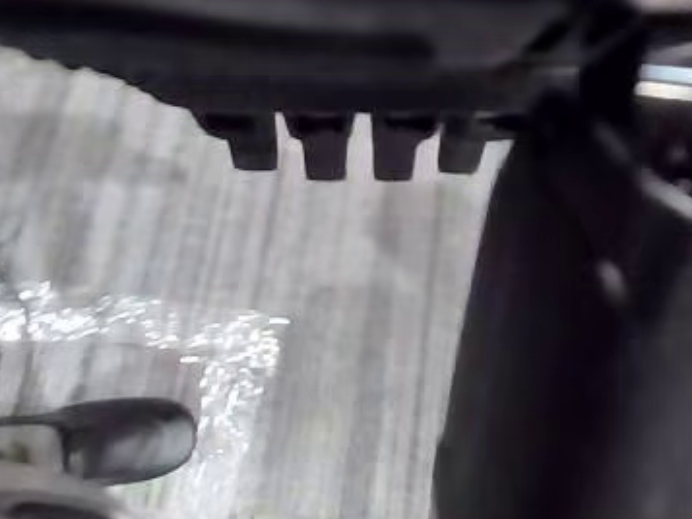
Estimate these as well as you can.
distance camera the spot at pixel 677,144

Roughly 47 millimeters

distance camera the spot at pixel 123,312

Roughly 618 millimeters

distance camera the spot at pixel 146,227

Roughly 632 millimeters

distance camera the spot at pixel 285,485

Roughly 629 millimeters

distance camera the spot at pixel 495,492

Roughly 63 millimeters

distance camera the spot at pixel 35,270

Roughly 604 millimeters

